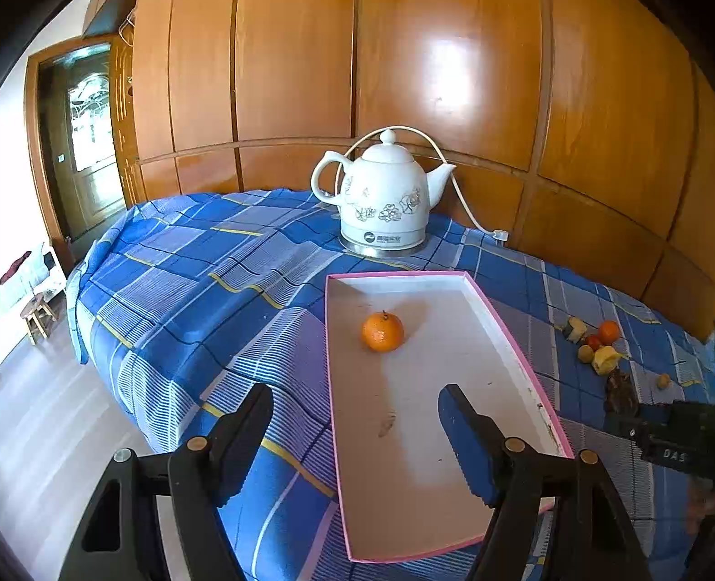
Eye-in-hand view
**how far away is the white kettle at (384, 199) from the camera in this shot**
0.389 metres.

**Roughly how far is the pink-rimmed tray at (455, 344) from the white kettle at (384, 199) in the actual scene?**
0.225 metres.

**Compare the depth of the surface at (387, 113) and the pink-rimmed tray at (455, 344); which is closer to the camera?**
The pink-rimmed tray at (455, 344).

**How far is the surface at (402, 497) to the surface at (372, 259)?**
0.332 metres.

